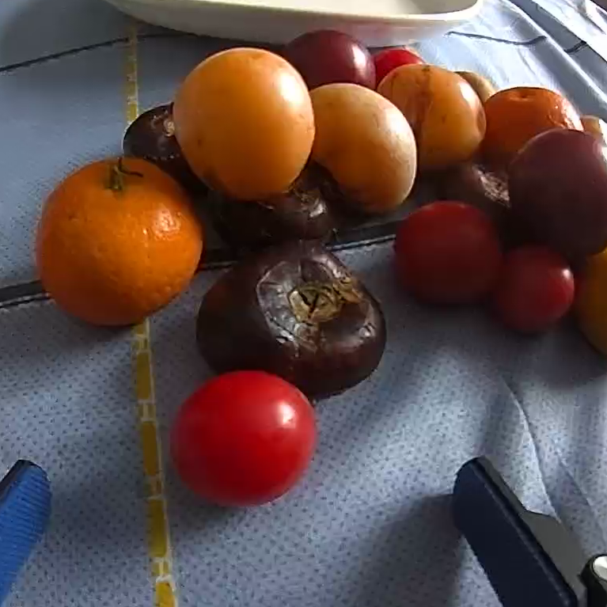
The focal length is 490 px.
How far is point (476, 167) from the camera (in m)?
0.153
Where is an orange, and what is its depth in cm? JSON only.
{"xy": [119, 233], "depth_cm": 11.1}
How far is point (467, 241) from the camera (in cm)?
12.7
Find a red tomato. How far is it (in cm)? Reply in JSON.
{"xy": [241, 440], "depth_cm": 9.3}
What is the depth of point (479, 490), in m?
0.095
